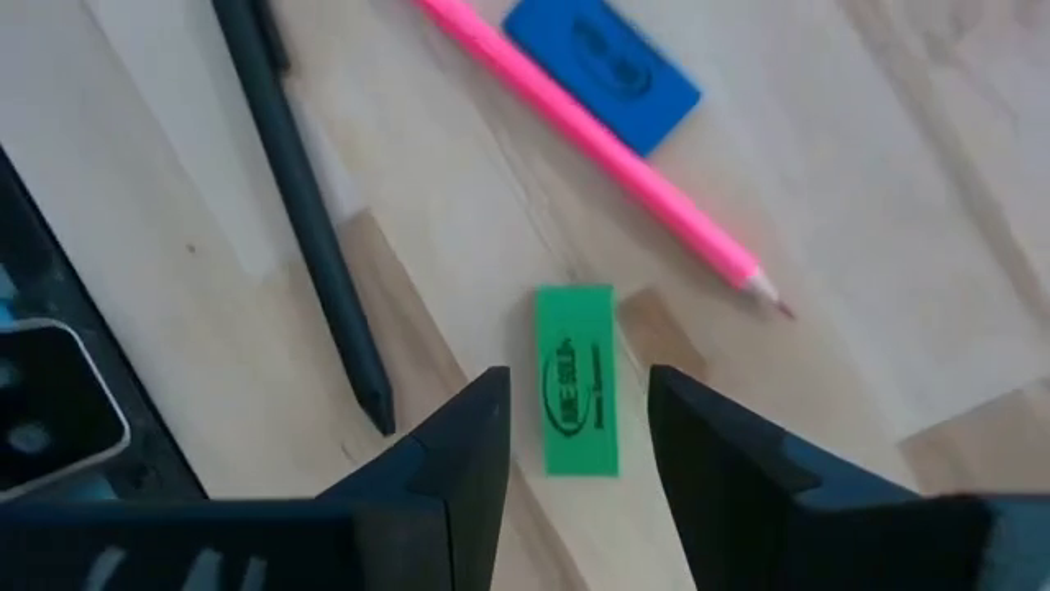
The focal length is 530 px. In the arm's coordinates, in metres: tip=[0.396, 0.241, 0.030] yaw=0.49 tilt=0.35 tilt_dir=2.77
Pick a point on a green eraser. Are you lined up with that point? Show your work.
Green eraser: pixel (576, 383)
Spot straight below the gripper: (602, 359)
Offset right in the picture ≈ -0.006 m
Offset up in the picture ≈ -0.006 m
Picture right, in the arm's axes = (cos(yaw), sin(yaw)) = (cos(0.49), sin(0.49)) = (0.882, 0.471)
Picture up, in the arm's axes = (-sin(yaw), cos(yaw)) = (-0.471, 0.882)
Move = offset right · picture right + offset up · picture up = -0.006 · (0.882, 0.471) + (-0.006) · (-0.471, 0.882) = (-0.002, -0.008) m
Goal = tip + move = (0.396, 0.241) + (-0.002, -0.008) = (0.394, 0.233) m
Distance to move = √((-0.002)² + (-0.008)²) = 0.008 m
Lined up (within 0.02 m)? 0.008 < 0.02, so yes
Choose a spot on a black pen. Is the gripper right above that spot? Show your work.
Black pen: pixel (304, 214)
Spot straight below the gripper: (602, 359)
Offset right in the picture ≈ -0.080 m
Offset up in the picture ≈ 0.038 m
Picture right, in the arm's axes = (cos(yaw), sin(yaw)) = (cos(0.49), sin(0.49)) = (0.882, 0.471)
Picture up, in the arm's axes = (-sin(yaw), cos(yaw)) = (-0.471, 0.882)
Move = offset right · picture right + offset up · picture up = -0.080 · (0.882, 0.471) + 0.038 · (-0.471, 0.882) = (-0.088, -0.004) m
Goal = tip + move = (0.396, 0.241) + (-0.088, -0.004) = (0.308, 0.237) m
Distance to move = √((-0.088)² + (-0.004)²) = 0.088 m
Lined up (within 0.02 m)? 0.088 ≥ 0.02, so no
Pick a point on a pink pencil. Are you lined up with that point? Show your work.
Pink pencil: pixel (599, 146)
Spot straight below the gripper: (602, 359)
Offset right in the picture ≈ -0.001 m
Offset up in the picture ≈ 0.053 m
Picture right, in the arm's axes = (cos(yaw), sin(yaw)) = (cos(0.49), sin(0.49)) = (0.882, 0.471)
Picture up, in the arm's axes = (-sin(yaw), cos(yaw)) = (-0.471, 0.882)
Move = offset right · picture right + offset up · picture up = -0.001 · (0.882, 0.471) + 0.053 · (-0.471, 0.882) = (-0.026, 0.046) m
Goal = tip + move = (0.396, 0.241) + (-0.026, 0.046) = (0.370, 0.287) m
Distance to move = √((-0.026)² + 0.046²) = 0.053 m
Lined up (within 0.02 m)? 0.053 ≥ 0.02, so no
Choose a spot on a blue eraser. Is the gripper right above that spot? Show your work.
Blue eraser: pixel (599, 69)
Spot straight below the gripper: (602, 359)
Offset right in the picture ≈ -0.002 m
Offset up in the picture ≈ 0.071 m
Picture right, in the arm's axes = (cos(yaw), sin(yaw)) = (cos(0.49), sin(0.49)) = (0.882, 0.471)
Picture up, in the arm's axes = (-sin(yaw), cos(yaw)) = (-0.471, 0.882)
Move = offset right · picture right + offset up · picture up = -0.002 · (0.882, 0.471) + 0.071 · (-0.471, 0.882) = (-0.035, 0.062) m
Goal = tip + move = (0.396, 0.241) + (-0.035, 0.062) = (0.361, 0.303) m
Distance to move = √((-0.035)² + 0.062²) = 0.071 m
Lined up (within 0.02 m)? 0.071 ≥ 0.02, so no
